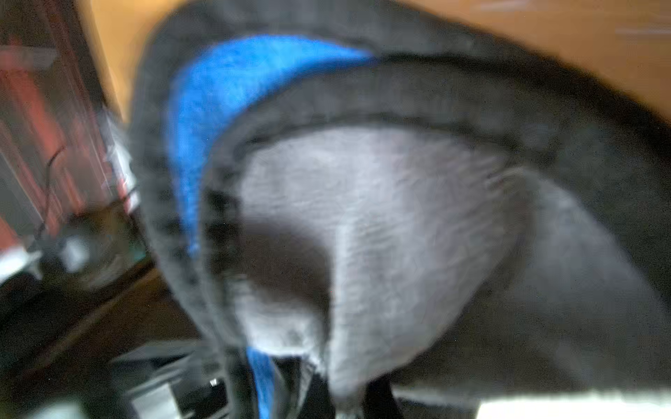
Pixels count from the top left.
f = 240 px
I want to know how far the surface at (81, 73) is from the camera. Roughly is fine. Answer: approximately 16 in
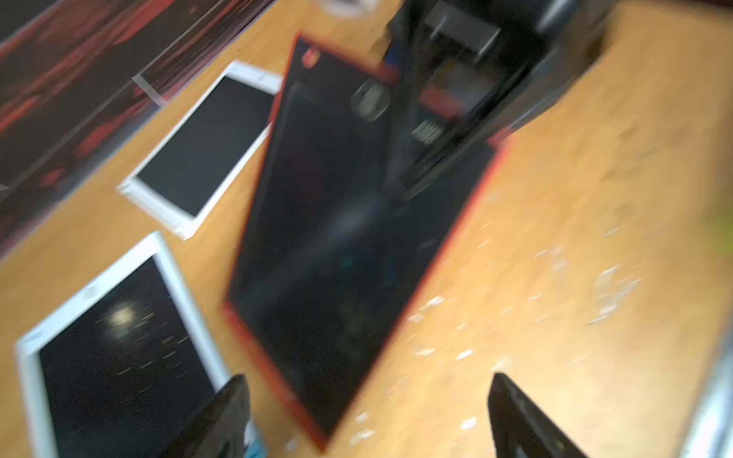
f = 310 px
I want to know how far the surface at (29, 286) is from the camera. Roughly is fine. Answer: approximately 15 in
